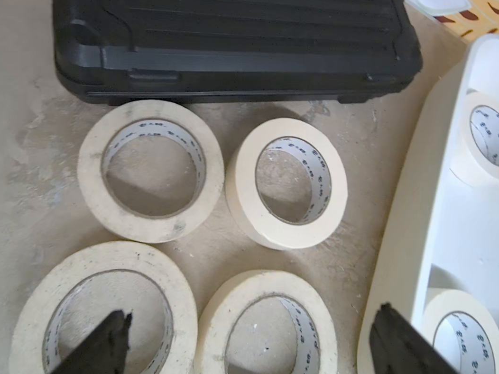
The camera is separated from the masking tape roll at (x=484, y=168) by 39.1 centimetres.
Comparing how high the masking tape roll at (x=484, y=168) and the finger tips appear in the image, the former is higher.
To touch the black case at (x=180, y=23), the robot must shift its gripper 6.2 centimetres to the left, 5.6 centimetres up and 20.9 centimetres forward.
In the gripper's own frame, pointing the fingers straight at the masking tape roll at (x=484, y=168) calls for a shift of 27.8 centimetres to the right and 10.9 centimetres down.
